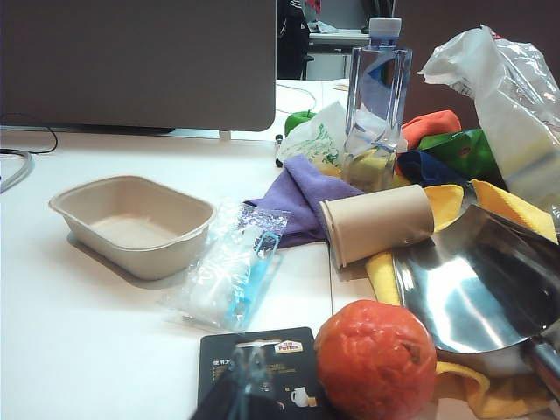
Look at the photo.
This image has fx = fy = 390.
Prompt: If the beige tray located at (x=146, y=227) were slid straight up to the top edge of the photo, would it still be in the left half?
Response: yes

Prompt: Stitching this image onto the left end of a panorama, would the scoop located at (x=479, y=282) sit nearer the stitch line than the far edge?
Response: yes

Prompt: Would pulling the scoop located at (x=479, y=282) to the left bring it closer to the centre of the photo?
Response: yes

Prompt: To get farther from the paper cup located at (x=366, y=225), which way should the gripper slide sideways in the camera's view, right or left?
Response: left

